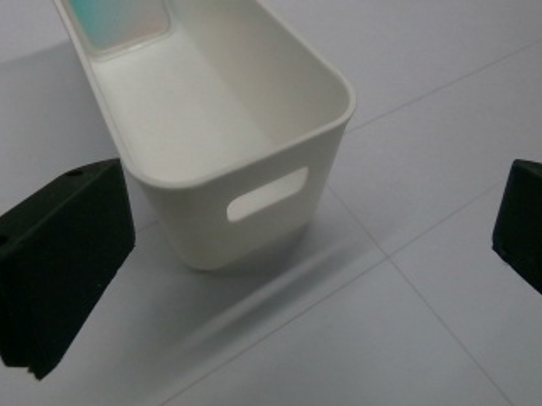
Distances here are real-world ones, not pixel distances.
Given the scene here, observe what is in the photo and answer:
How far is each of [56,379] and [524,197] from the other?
20.7 centimetres

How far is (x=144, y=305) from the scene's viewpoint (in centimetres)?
20.0

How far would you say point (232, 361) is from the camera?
0.608ft

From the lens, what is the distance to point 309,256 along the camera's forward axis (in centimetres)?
21.7

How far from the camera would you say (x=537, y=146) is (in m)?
0.267

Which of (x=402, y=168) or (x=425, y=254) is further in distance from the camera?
(x=402, y=168)

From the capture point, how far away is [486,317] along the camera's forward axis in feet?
0.649

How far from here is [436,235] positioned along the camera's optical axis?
22.5 centimetres

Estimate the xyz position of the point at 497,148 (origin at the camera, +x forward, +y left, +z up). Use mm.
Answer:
(265, -169, 41)

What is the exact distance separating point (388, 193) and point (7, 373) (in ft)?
0.757

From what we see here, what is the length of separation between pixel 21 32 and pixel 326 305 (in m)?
0.342

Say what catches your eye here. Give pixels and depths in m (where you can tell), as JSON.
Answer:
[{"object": "slot handle", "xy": [266, 193]}, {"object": "bin", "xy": [210, 127], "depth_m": 0.268}]

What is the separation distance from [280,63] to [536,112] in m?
0.228

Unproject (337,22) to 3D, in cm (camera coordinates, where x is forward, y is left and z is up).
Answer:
(34.6, -6.4, 17.2)

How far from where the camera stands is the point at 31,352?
0.062 m

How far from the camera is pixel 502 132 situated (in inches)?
10.77

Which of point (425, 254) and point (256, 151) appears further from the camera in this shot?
point (256, 151)

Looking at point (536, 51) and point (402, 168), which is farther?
point (536, 51)
